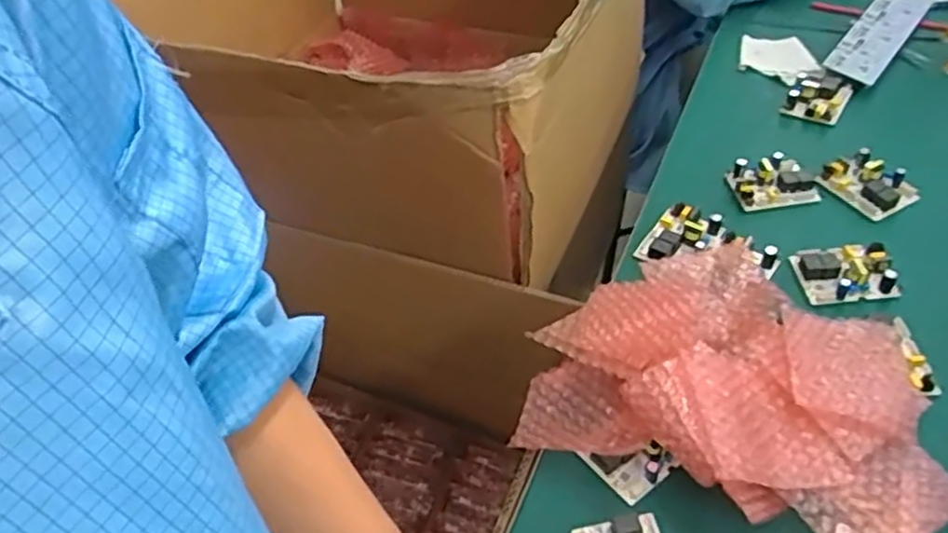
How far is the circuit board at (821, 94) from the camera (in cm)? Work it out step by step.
Endpoints: (790, 87), (844, 110)
True span ≈ 7.0 cm
Span in pixels = √((844 − 790)² + (110 − 87)²) = 59 px
Focal length ≈ 730 px
Distance = focal length × true span / span in pixels = 730 × 7.0 / 59 = 86.6 cm
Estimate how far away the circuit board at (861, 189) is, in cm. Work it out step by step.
Endpoints: (834, 159), (906, 207)
True span ≈ 9.1 cm
Span in pixels = √((906 − 834)² + (207 − 159)²) = 87 px
Distance = focal length × true span / span in pixels = 730 × 9.1 / 87 = 76.4 cm
